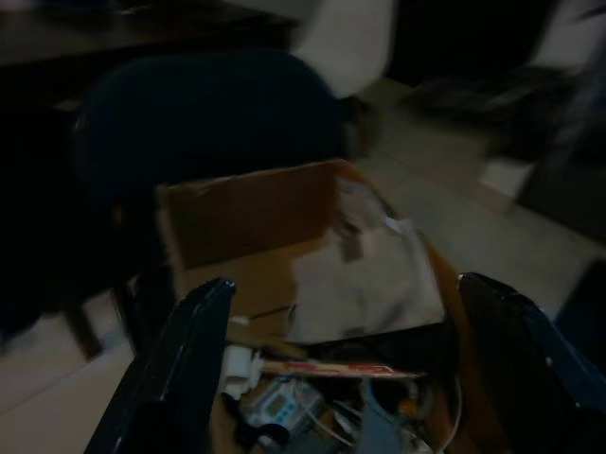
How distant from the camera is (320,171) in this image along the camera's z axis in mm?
632

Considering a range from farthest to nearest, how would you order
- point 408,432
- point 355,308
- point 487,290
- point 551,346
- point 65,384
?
point 65,384, point 355,308, point 408,432, point 487,290, point 551,346

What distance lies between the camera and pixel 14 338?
0.948 m

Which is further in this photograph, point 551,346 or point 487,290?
point 487,290

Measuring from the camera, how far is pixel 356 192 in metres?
0.556

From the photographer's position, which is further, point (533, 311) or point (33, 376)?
point (33, 376)

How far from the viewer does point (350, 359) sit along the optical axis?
1.588 feet

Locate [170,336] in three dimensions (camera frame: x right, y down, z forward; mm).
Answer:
(-28, 22, 80)

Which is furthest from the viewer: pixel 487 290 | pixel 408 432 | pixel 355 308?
pixel 355 308

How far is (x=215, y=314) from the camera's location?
0.093m

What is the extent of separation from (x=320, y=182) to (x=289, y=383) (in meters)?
0.319

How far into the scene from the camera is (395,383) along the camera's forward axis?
0.454m

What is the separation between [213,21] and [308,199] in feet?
1.514

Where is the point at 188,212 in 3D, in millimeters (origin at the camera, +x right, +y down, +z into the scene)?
(-173, -23, 568)

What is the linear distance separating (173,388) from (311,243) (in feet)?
2.127

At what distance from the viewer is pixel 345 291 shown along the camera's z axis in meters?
0.533

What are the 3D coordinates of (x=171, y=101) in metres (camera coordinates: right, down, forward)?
(-0.186, -0.174, 0.532)

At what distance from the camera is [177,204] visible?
55.2 centimetres

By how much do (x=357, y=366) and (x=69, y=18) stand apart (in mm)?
898

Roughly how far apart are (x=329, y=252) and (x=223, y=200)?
177mm

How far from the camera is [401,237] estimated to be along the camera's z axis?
1.617 ft

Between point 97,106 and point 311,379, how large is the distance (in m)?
0.441

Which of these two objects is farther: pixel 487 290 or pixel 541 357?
pixel 487 290
